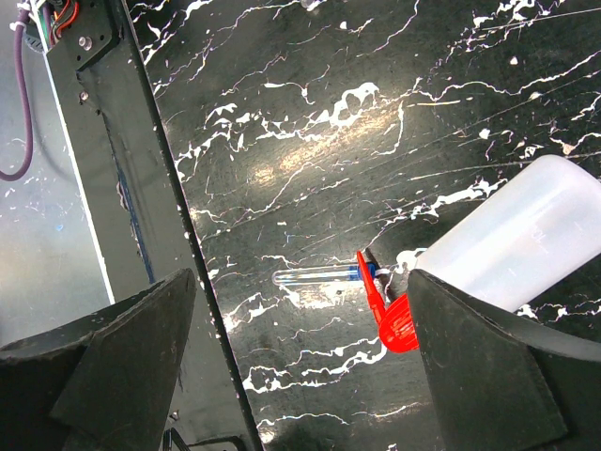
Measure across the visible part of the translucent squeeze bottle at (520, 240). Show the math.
Real size ≈ 5.7 cm
Edge pixels: (487, 200), (555, 283)
Size in pixels = √((555 - 487)² + (283 - 200)²) = 107 px
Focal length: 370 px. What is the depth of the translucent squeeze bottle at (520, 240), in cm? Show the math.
Depth = focal length × real size / size in pixels = 370 × 5.7 / 107 = 19.7 cm
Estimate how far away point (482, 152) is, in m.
0.25
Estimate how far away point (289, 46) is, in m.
0.30
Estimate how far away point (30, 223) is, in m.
0.45
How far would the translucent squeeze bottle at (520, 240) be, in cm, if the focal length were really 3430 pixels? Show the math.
Depth = focal length × real size / size in pixels = 3430 × 5.7 / 107 = 182.7 cm
